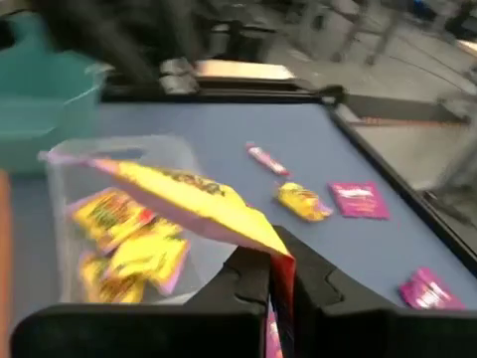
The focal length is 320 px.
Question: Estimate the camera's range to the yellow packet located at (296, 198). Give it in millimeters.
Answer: Close to 443 millimeters.

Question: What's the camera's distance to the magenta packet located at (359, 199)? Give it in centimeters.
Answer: The magenta packet located at (359, 199) sits about 50.4 centimeters away.

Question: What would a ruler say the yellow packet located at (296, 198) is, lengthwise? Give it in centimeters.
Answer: It's about 7.3 centimeters long.

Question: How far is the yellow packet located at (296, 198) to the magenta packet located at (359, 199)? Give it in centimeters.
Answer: ~12.5 centimeters

